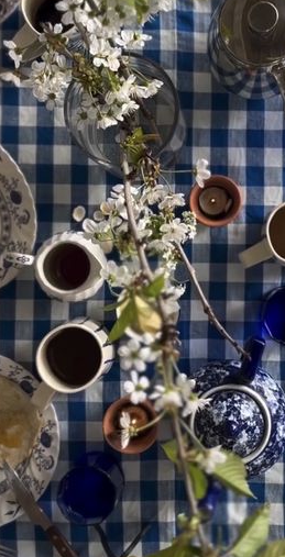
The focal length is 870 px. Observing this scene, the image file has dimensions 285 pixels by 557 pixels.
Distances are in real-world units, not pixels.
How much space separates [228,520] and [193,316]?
0.72 metres

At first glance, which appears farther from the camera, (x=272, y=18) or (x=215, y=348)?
(x=215, y=348)

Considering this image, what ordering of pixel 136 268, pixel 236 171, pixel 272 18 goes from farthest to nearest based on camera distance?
pixel 236 171 > pixel 272 18 > pixel 136 268

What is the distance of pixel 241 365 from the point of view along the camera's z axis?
1391 millimetres

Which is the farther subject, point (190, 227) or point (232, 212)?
point (232, 212)

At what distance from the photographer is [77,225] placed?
1512 mm

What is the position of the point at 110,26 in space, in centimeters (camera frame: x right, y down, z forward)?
(-3, -25, 86)

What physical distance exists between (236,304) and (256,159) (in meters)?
0.26

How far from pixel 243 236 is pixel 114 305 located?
0.66 m

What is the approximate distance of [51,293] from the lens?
1.41 m

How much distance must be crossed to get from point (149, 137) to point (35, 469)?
0.68 m

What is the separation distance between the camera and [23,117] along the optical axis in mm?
1521

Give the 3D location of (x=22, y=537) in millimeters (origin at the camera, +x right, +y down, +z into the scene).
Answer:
(-208, 451, 1552)

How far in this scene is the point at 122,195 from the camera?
980mm

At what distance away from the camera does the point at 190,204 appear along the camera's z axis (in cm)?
146

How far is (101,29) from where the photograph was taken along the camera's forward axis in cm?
86

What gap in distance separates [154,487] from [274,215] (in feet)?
1.68

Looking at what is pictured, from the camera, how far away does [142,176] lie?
1.11 m

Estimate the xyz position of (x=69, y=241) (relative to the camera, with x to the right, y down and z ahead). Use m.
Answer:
(-0.11, -0.06, 1.38)

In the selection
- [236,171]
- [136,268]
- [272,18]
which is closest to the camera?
[136,268]

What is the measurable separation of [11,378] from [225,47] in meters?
0.67

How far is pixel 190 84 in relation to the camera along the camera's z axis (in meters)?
1.50

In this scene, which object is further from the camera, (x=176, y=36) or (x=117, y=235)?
(x=176, y=36)
